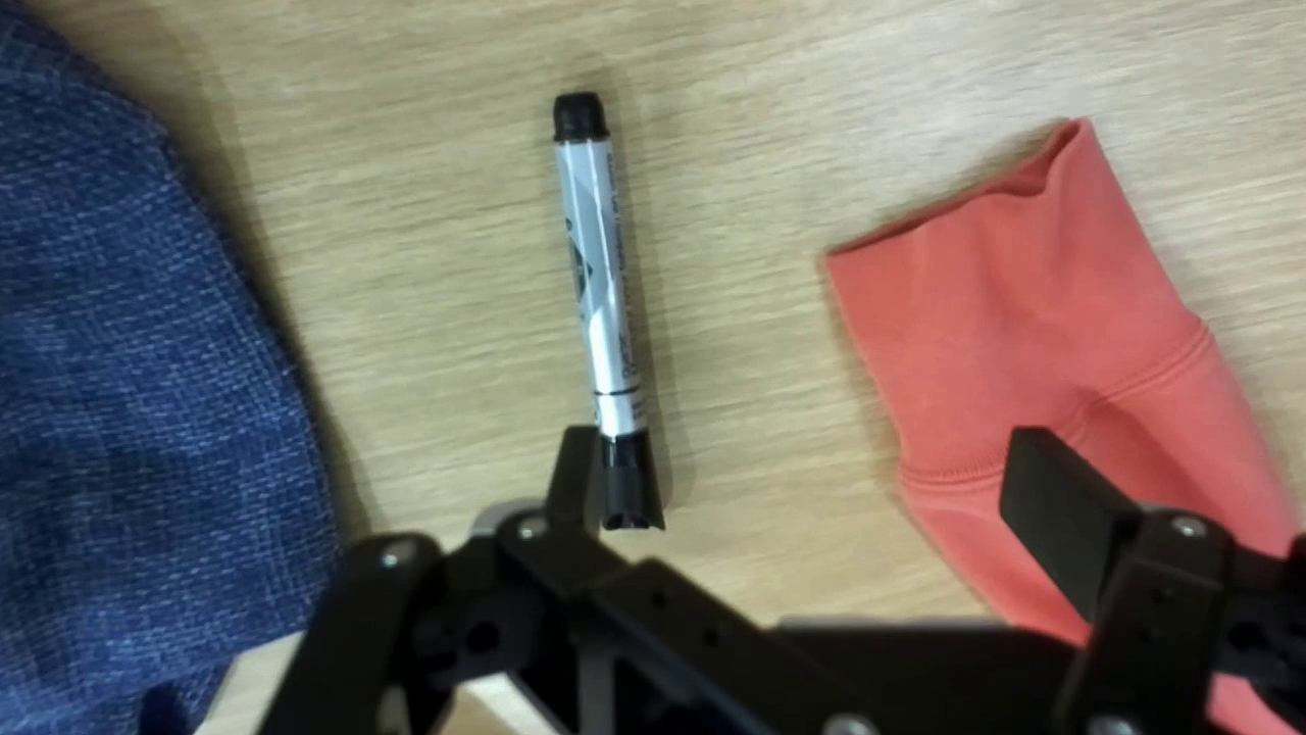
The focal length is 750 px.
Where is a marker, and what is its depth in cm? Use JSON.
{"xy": [623, 473], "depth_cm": 23.3}
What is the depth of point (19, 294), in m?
0.21
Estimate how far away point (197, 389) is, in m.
0.23
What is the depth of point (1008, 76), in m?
0.22
